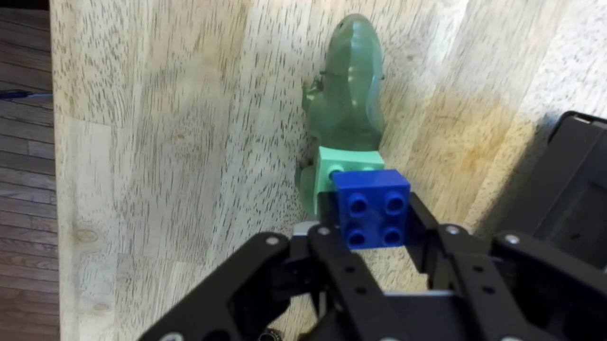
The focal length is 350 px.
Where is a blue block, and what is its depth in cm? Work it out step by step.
Location: (371, 208)
Endpoints: (370, 170), (375, 248)
Apparent span = √((375 − 370)² + (248 − 170)²) = 78 px
True span ≈ 3.5 cm
Distance from the camera = focal length × true span / apparent span = 350 × 3.5 / 78 = 15.7 cm
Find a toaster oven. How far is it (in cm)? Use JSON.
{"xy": [569, 189], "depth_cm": 21.2}
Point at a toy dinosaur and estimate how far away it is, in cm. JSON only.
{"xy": [353, 94], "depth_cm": 17.6}
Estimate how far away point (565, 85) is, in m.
0.240
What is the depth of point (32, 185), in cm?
119.0
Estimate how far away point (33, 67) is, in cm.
103.4
